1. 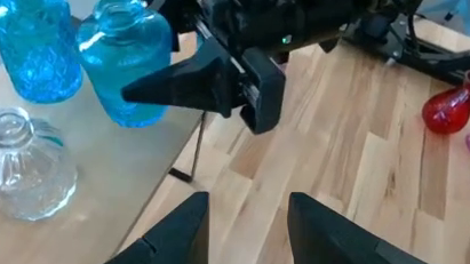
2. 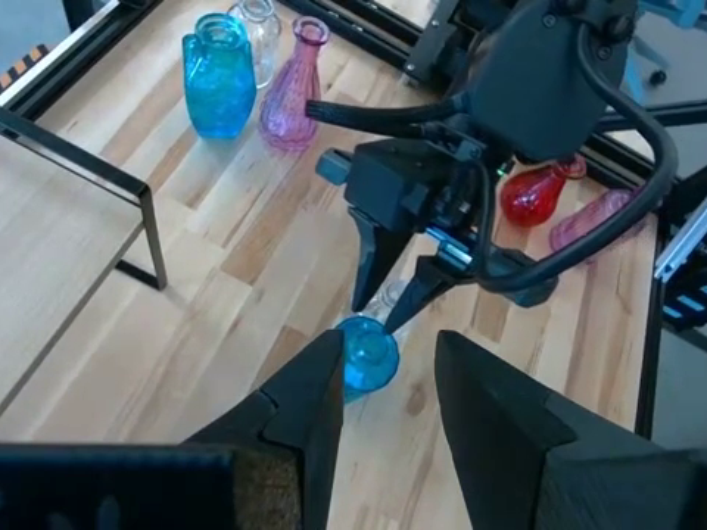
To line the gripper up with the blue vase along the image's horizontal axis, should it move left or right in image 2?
left

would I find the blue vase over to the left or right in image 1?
left

